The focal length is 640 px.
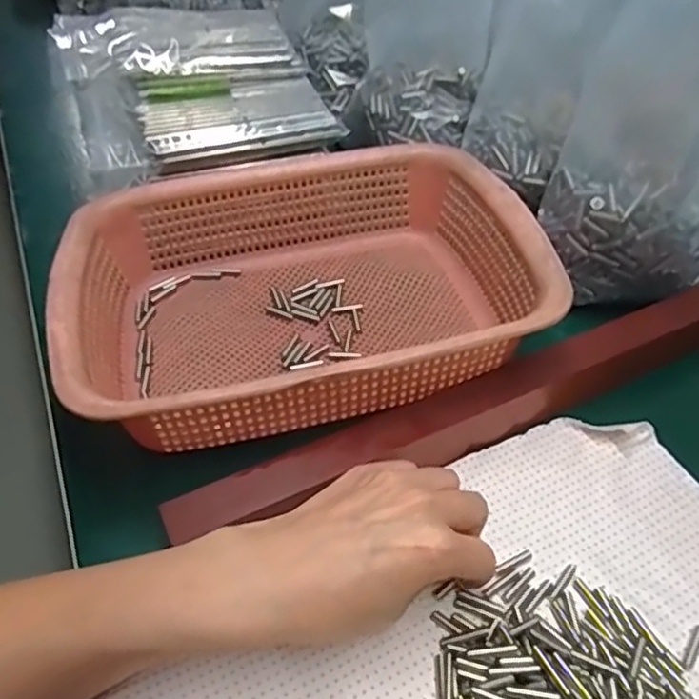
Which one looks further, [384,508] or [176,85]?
[176,85]

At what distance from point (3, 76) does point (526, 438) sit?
0.74 metres

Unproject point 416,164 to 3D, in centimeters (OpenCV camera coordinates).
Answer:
(5.2, -14.2, 48.9)

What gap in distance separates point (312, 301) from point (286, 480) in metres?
0.18

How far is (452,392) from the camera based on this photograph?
374 millimetres

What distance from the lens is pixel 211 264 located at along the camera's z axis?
501 mm

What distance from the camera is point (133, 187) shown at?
1.516 ft

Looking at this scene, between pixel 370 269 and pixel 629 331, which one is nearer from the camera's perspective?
pixel 629 331

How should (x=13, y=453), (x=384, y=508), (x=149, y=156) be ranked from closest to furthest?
(x=384, y=508)
(x=149, y=156)
(x=13, y=453)

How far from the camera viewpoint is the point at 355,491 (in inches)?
11.18

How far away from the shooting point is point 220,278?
49.6cm

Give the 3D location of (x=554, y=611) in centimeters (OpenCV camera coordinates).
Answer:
(10.1, 12.9, 31.3)

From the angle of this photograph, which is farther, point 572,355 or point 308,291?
point 308,291

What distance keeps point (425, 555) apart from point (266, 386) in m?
0.12

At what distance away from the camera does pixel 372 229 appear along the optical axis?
52.0 centimetres

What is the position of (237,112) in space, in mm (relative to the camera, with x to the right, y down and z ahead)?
(-86, -182, 490)

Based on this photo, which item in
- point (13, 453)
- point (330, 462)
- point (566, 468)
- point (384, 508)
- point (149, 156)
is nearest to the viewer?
point (384, 508)

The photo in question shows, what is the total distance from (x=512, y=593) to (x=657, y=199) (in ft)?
0.90

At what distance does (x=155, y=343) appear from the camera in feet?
1.45

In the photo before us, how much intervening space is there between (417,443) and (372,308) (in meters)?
0.16

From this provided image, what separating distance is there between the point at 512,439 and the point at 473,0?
366mm

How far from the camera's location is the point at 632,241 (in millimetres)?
419

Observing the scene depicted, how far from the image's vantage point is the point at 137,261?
0.48 meters
